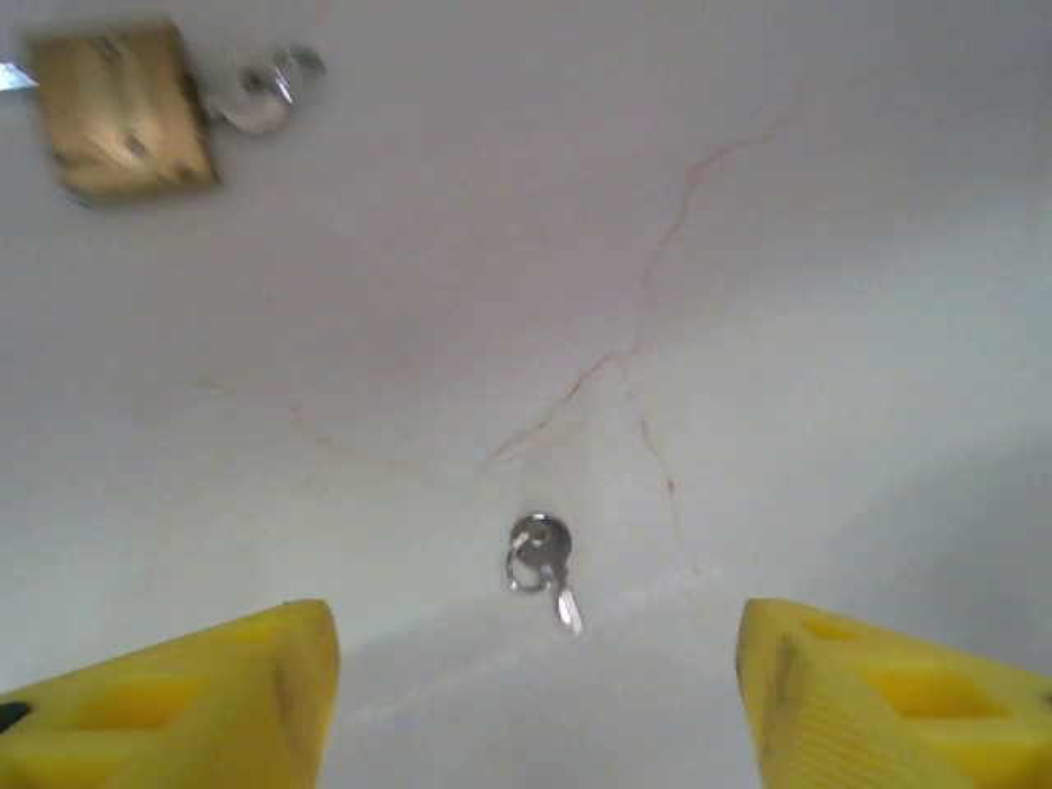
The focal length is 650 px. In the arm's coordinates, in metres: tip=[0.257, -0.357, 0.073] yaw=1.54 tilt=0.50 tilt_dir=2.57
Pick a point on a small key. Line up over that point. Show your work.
Small key: at (543, 543)
Where the gripper would land: (470, 542)
Offset right in the image ≈ 0.017 m
Offset up in the image ≈ -0.001 m
Image right, in the arm's axes = (cos(yaw), sin(yaw)) = (cos(1.54), sin(1.54)) = (0.031, 1.000)
Image up, in the arm's axes = (-sin(yaw), cos(yaw)) = (-1.000, 0.031)
Move = offset right * image right + offset up * image up = 0.017 * (0.031, 1.000) + (-0.001) * (-1.000, 0.031) = (0.002, 0.017) m
Target = tip + move = (0.257, -0.357) + (0.002, 0.017) = (0.259, -0.340) m
Distance to move = sqrt(0.002^2 + 0.017^2) = 0.017 m
Already lined up (within 0.02 m)? 0.017 < 0.02, so yes
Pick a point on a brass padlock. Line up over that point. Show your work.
Brass padlock: at (125, 110)
Where the gripper would land: (470, 542)
Offset right in the image ≈ -0.065 m
Offset up in the image ≈ 0.086 m
Image right, in the arm's axes = (cos(yaw), sin(yaw)) = (cos(1.54), sin(1.54)) = (0.031, 1.000)
Image up, in the arm's axes = (-sin(yaw), cos(yaw)) = (-1.000, 0.031)
Move = offset right * image right + offset up * image up = -0.065 * (0.031, 1.000) + 0.086 * (-1.000, 0.031) = (-0.088, -0.062) m
Target = tip + move = (0.257, -0.357) + (-0.088, -0.062) = (0.169, -0.419) m
Distance to move = sqrt((-0.088)^2 + (-0.062)^2) = 0.108 m
Already lined up (within 0.02 m)? 0.108 >= 0.02, so no
